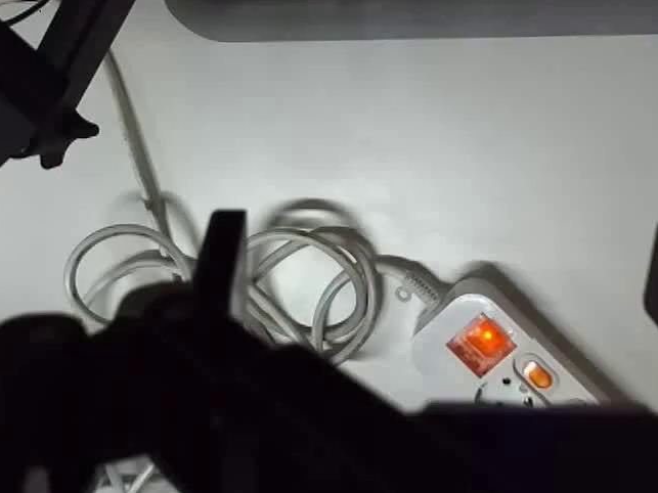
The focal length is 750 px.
1. check: width of the red switch located at (481, 343) < 2 cm?
A. No
B. Yes
A.
2. How much distance separates the camera from the red switch located at (481, 343)?
A. 51 cm
B. 27 cm
A.
